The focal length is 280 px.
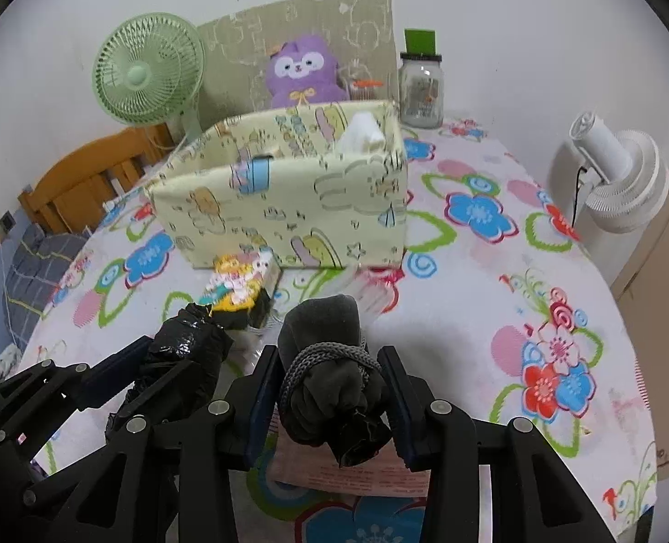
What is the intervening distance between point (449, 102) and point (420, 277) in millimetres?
509

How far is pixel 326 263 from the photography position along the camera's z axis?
216 millimetres

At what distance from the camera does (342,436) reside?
80 mm

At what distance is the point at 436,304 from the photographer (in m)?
0.192

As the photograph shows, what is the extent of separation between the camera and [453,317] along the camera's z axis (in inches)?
7.22

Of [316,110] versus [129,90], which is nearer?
[316,110]

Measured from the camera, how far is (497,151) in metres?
0.359

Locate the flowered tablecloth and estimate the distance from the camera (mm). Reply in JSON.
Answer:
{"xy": [491, 289], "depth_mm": 194}

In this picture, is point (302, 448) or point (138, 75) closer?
point (302, 448)

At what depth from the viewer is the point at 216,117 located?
0.550 meters

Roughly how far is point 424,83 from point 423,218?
288 mm

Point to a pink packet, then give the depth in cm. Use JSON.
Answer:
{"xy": [354, 477], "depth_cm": 11.6}

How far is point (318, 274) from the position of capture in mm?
225

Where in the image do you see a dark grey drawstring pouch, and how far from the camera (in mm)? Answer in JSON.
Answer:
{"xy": [322, 330], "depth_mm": 99}

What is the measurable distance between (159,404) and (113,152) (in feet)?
2.639

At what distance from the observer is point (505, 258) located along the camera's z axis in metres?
0.213

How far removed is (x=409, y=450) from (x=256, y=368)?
60mm

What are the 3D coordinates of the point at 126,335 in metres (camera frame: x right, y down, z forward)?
(-0.192, 0.057, 0.205)

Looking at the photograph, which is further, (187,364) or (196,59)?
(196,59)

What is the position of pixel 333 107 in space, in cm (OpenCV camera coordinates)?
(0.0, -16.8, 25.5)
